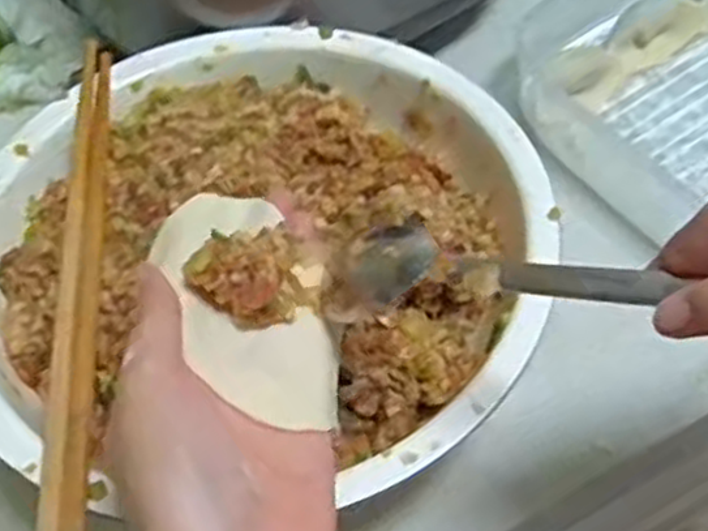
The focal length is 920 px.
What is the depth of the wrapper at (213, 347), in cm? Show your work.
Edges: (197, 194), (293, 431)
Physical size ≈ 8.7 cm
Size in pixels = √((293 - 197)² + (431 - 194)²) = 256 px
Depth = focal length × physical size / size in pixels = 920 × 8.7 / 256 = 31.3 cm
